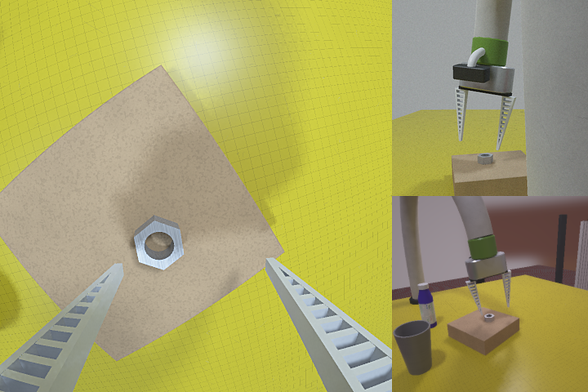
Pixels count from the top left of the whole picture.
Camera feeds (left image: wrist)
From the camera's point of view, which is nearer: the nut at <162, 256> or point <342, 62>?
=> nut at <162, 256>
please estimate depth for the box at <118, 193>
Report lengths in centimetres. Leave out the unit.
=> 14.9
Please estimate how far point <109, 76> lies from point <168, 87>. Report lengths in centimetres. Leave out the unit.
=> 6.1
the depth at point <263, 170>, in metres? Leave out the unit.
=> 0.205
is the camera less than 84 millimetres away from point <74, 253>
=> Nope.
